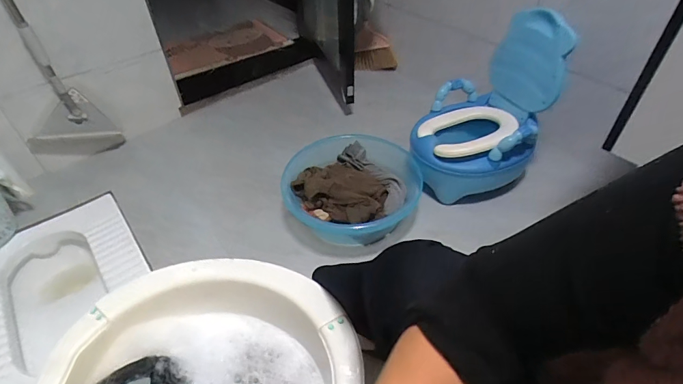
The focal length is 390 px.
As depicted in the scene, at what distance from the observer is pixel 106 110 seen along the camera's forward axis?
1.339 meters

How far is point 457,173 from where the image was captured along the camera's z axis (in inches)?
40.97

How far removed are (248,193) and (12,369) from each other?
2.235 feet

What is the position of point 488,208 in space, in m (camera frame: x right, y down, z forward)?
(0.422, 0.048, 1.131)

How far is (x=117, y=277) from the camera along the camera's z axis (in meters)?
1.053

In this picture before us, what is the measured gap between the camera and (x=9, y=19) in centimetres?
105.4

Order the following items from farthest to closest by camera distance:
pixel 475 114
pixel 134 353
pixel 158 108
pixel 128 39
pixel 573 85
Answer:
pixel 158 108, pixel 128 39, pixel 475 114, pixel 573 85, pixel 134 353

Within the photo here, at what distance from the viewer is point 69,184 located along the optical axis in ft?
4.054

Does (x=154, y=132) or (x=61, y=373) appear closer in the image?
(x=61, y=373)

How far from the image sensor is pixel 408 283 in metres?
0.405

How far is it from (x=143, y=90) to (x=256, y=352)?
3.651ft

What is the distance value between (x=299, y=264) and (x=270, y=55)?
3.832ft

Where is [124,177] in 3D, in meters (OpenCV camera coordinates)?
(-0.716, -0.046, 1.297)

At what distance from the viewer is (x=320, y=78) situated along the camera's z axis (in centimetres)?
161.8

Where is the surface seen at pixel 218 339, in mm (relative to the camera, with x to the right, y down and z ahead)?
(-238, 284, 757)

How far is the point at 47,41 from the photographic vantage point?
1267mm

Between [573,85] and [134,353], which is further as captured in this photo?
[573,85]

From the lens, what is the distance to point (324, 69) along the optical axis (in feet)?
5.399

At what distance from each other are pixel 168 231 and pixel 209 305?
46.3 centimetres

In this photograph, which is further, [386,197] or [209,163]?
[209,163]

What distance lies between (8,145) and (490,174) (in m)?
1.452

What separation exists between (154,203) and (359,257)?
683 millimetres

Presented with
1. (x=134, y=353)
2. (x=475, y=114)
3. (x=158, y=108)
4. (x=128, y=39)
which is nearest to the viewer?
(x=134, y=353)
